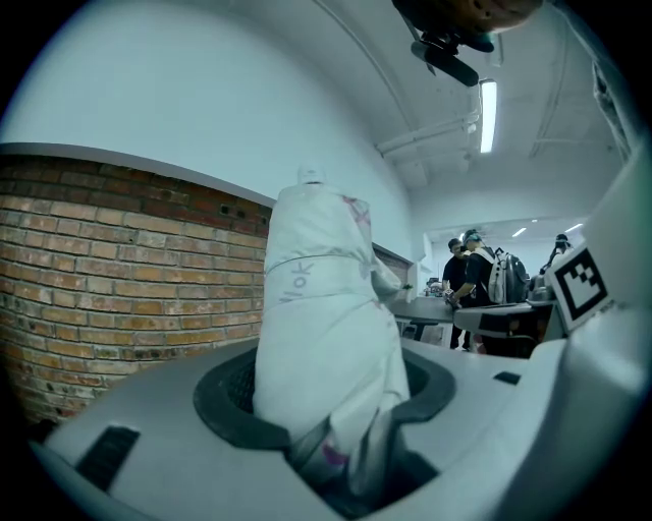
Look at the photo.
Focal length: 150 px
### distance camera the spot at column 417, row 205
300.5 centimeters.

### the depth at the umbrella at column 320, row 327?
6.6 centimeters.

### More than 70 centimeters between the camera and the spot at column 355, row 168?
Yep.

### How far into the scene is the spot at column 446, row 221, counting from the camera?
265.2 centimeters.

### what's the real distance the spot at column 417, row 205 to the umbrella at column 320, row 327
378.9 centimeters.

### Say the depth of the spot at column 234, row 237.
61.9 centimeters.

